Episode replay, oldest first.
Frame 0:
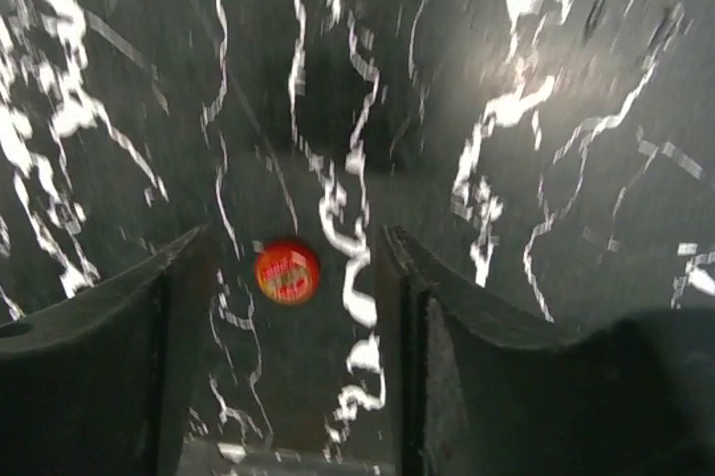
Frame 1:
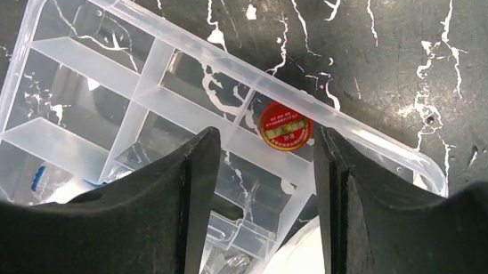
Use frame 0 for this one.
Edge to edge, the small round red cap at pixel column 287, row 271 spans 26 millimeters.
